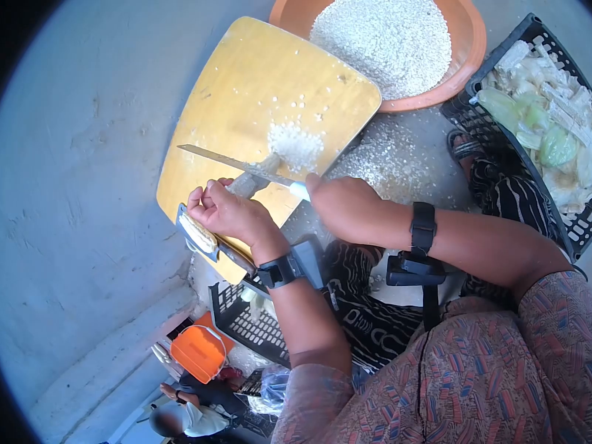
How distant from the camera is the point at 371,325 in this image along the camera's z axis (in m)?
0.347

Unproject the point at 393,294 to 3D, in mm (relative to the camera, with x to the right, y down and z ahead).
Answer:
(345, 259, 729)

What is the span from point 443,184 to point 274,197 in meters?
0.486

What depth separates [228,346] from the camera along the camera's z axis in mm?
1101

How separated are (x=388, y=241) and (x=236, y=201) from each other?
18.2 cm

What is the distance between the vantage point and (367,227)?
238 mm

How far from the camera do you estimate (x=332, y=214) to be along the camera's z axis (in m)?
0.263

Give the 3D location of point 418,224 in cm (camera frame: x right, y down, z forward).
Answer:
(12.3, 0.1, 20.6)

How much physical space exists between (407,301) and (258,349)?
58.0cm

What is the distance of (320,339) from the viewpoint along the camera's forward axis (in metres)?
0.273

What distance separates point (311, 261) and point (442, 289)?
65.8 cm

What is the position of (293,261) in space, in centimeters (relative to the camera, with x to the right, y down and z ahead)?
(-0.4, 5.1, 29.4)

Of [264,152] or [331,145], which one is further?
[264,152]

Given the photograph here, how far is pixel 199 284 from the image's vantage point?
1.193 meters

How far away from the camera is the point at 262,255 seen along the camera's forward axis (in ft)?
0.954

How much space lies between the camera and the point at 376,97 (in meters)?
0.316

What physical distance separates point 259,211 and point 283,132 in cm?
19.1

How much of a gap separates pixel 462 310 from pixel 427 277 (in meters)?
0.145

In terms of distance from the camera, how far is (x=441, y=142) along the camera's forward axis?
520 mm
